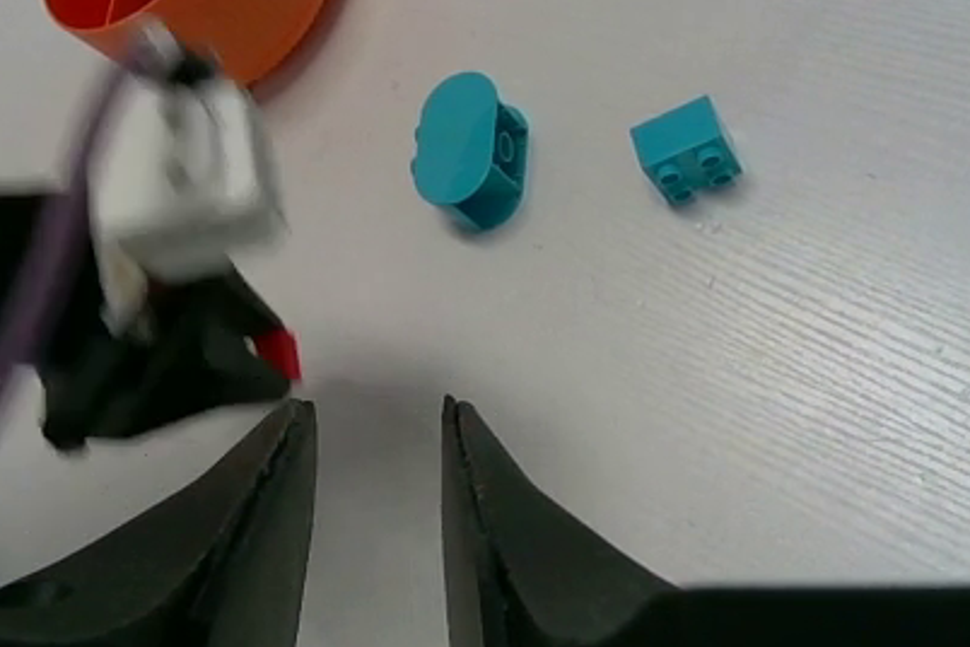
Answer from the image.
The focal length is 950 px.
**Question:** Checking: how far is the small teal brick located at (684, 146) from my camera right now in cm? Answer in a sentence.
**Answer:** Seen from the camera, the small teal brick located at (684, 146) lies at a depth of 35.0 cm.

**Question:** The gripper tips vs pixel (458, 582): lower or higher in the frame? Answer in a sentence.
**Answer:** The gripper tips are higher in the frame.

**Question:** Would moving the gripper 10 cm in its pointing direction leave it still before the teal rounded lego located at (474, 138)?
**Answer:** Yes

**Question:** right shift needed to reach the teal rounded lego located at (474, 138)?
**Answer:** Yes

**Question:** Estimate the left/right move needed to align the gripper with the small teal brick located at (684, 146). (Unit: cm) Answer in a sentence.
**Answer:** The lateral offset of the small teal brick located at (684, 146) from the gripper fingertips is 10.4 cm to the right.

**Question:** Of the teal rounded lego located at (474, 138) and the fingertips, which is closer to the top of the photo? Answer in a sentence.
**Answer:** The teal rounded lego located at (474, 138) is nearer the top of the photo than the fingertips.

